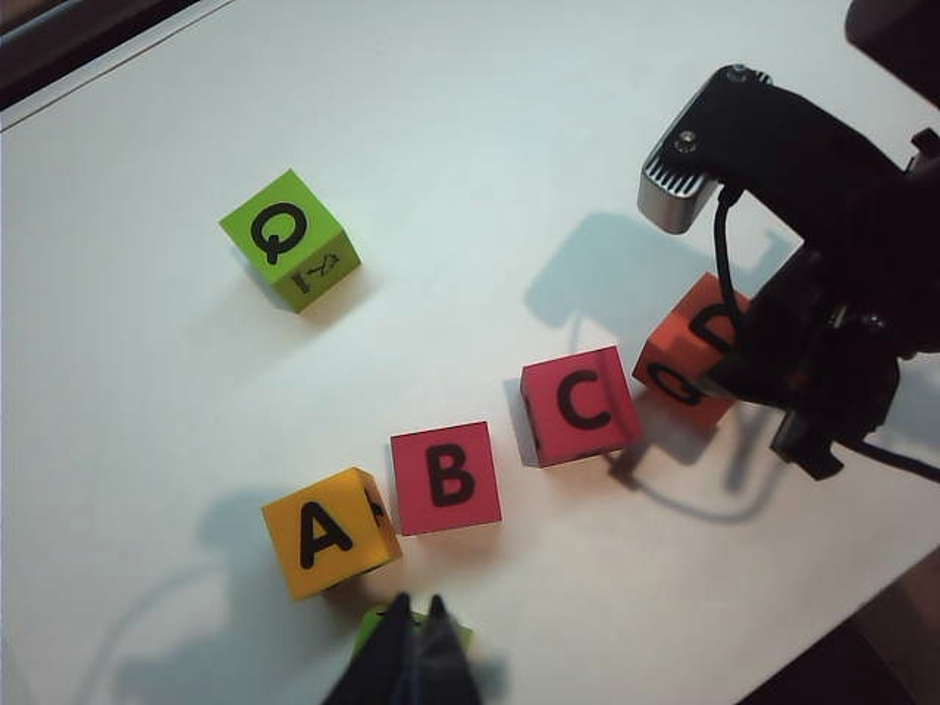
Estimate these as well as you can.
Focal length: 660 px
**Question:** Cropping in from just one edge, from which edge, bottom or top, would the cube at (x=576, y=395) survive longer than the block at (x=285, y=231)?
**Answer:** top

**Question:** Scanning the image like a line of Arabic text, which would you come to first, the cube at (x=576, y=395) or the block at (x=285, y=231)?
**Answer:** the cube

**Question:** Would pulling the block at (x=285, y=231) toward the cube at (x=576, y=395) mean dragging it to the right in the image?
**Answer:** yes

**Question:** Would a line sliding down from the top of the photo reach the cube at (x=576, y=395) before the block at (x=285, y=231)?
**Answer:** no

